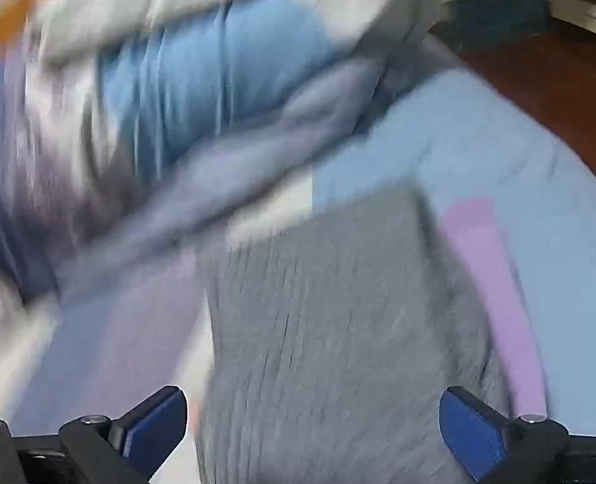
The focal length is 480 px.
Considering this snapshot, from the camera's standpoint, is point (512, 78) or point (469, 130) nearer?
point (469, 130)

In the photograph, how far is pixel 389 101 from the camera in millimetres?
628

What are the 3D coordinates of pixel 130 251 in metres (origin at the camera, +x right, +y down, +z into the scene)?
(-0.210, 0.009, 0.570)

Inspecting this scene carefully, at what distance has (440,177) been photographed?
0.478 m

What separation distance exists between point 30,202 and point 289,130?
0.340 metres

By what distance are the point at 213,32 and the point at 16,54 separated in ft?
0.974

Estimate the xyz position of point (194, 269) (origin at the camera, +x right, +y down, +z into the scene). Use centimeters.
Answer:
(-11.6, 3.0, 52.3)

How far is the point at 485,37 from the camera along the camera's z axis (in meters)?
1.750

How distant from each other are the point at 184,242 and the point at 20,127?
10.69 inches

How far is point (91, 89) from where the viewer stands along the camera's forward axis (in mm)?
532

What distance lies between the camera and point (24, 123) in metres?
0.527

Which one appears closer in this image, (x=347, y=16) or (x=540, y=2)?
(x=347, y=16)

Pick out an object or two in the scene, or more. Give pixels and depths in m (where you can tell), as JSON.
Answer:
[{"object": "heaped bedding", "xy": [162, 93], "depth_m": 0.550}, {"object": "folded grey garment", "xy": [333, 323]}]

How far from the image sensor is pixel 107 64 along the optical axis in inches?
21.57

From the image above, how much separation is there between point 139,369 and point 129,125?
29.4cm

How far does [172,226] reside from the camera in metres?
0.554

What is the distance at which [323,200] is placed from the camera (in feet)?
1.703

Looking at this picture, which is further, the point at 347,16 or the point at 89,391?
the point at 347,16
